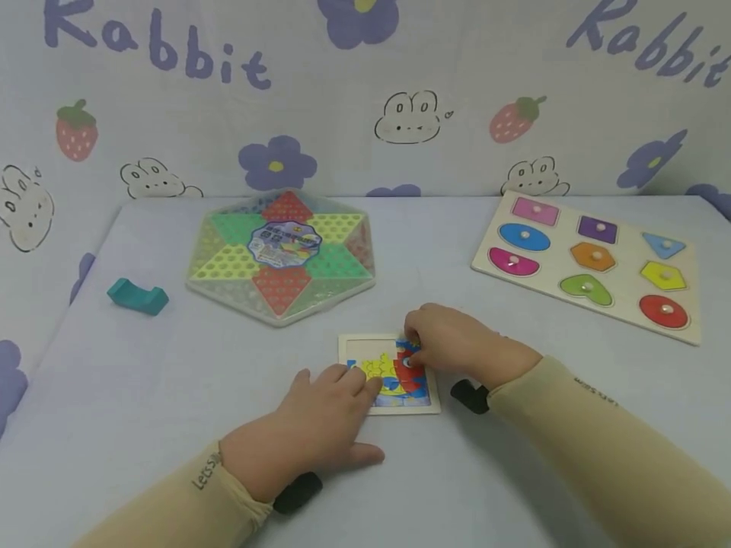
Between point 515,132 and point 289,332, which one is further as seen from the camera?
point 515,132

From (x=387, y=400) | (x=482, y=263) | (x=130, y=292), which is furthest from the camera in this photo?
(x=482, y=263)

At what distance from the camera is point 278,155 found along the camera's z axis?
613 mm

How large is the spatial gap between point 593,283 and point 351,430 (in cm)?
41.6

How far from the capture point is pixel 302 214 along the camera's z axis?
0.62 meters

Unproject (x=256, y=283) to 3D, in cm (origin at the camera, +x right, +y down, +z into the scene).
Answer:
(-14.6, 1.4, 52.5)

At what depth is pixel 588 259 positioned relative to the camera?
601mm

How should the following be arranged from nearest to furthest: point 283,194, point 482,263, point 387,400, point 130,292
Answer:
point 387,400
point 130,292
point 482,263
point 283,194

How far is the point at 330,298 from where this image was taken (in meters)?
0.52

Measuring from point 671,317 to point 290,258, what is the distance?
1.669 feet

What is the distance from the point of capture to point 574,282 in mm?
566

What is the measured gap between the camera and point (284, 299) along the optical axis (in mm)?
511

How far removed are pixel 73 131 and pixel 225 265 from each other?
0.893ft

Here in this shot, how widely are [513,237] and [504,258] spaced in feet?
0.17

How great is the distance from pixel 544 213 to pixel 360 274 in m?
0.34

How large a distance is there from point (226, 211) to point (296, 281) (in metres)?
0.20

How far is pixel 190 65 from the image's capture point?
482 millimetres

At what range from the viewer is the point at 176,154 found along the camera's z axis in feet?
1.94

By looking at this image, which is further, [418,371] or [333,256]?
[333,256]

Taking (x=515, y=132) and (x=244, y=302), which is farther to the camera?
(x=515, y=132)

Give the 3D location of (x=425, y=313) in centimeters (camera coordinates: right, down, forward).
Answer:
(6.4, 4.7, 43.4)

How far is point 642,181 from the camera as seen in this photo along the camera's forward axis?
0.70 metres

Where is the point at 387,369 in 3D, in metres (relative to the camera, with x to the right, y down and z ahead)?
(0.025, 0.123, 0.464)
